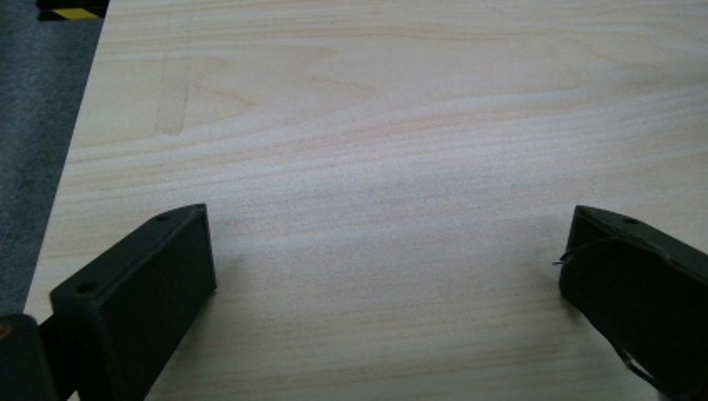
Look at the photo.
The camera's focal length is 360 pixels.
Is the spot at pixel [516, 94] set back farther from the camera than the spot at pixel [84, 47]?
nope
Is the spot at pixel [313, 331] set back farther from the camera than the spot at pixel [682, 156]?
nope
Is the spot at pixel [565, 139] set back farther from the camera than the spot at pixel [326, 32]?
nope
